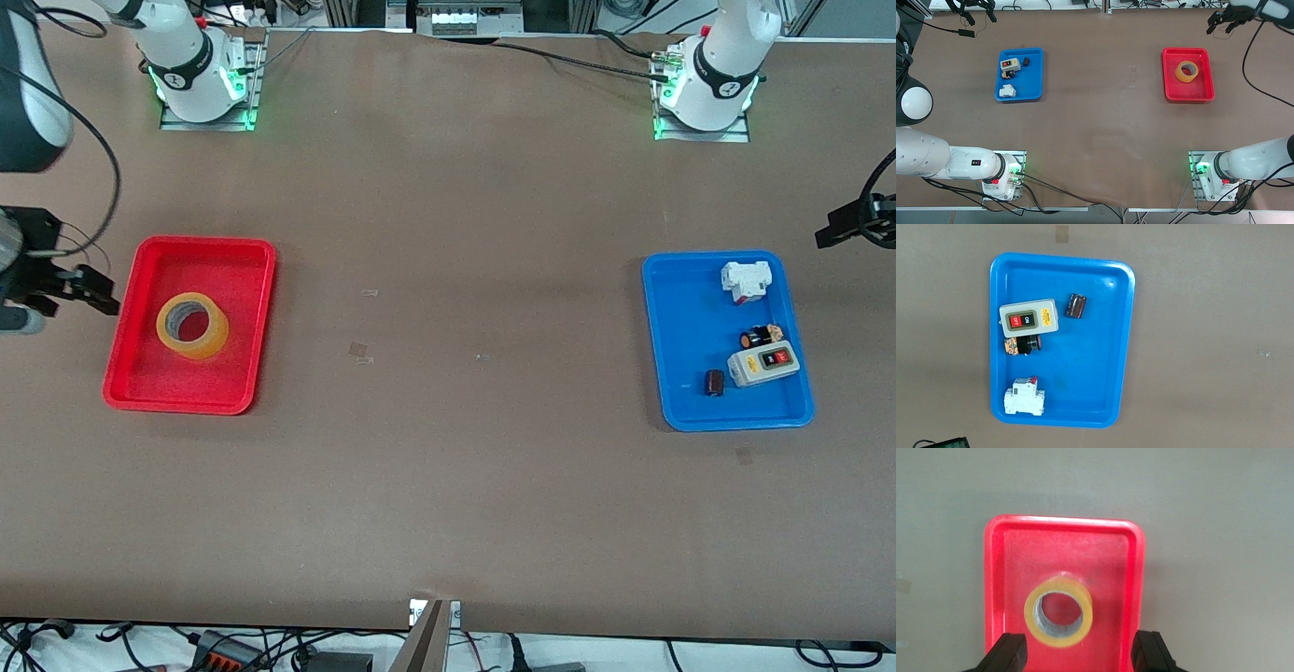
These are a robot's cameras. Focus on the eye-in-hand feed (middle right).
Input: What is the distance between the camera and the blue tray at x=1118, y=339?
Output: 53.6 centimeters.
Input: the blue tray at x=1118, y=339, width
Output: 26.5 centimeters.
